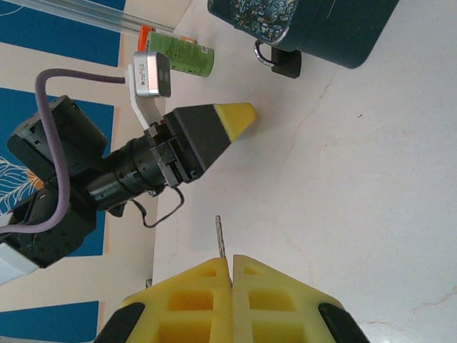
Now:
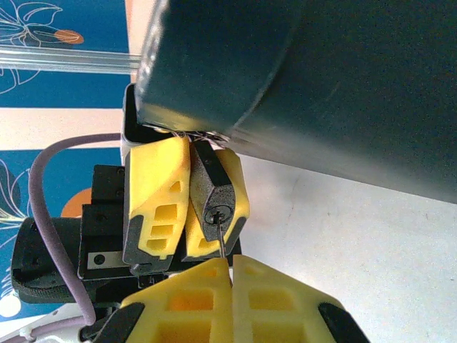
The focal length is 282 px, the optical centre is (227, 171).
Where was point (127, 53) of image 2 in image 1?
[121, 10]
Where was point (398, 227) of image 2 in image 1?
[380, 141]
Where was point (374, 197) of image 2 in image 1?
[365, 124]
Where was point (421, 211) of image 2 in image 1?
[398, 127]
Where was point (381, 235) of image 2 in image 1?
[366, 150]
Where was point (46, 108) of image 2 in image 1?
[25, 48]
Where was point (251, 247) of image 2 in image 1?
[240, 189]
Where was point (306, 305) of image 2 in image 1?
on the gripper
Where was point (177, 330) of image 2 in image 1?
on the gripper
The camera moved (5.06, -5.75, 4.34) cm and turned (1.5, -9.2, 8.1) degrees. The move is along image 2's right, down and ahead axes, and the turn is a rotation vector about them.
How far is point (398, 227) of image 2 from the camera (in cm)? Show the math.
Same point in image 1: (380, 141)
Lens distortion: small
With the camera's turn undone = (380, 141) rotated by (-1.5, 9.2, -8.1) degrees = (438, 119)
Shift in y = 119 - 227 = -108 px
Pixels from centre = 119 - 171 = -52 px
Depth = (focal length · move down - pixels from centre · move ahead) / shift = (282 · (-5.75) - (-52) · 4.34) / (-108) = (-1621.5 - (-225.68)) / (-108) = -1395.82 / (-108) = 12.9 cm
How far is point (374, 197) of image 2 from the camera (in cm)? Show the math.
Same point in image 1: (365, 124)
Lens distortion: small
With the camera's turn undone = (365, 124) rotated by (-1.5, 9.2, -8.1) degrees = (417, 103)
Shift in y = 103 - 197 = -94 px
Pixels from centre = 103 - 171 = -68 px
Depth = (focal length · move down - pixels from centre · move ahead) / shift = (282 · (-5.75) - (-68) · 4.34) / (-94) = (-1621.5 - (-295.12)) / (-94) = -1326.38 / (-94) = 14.1 cm
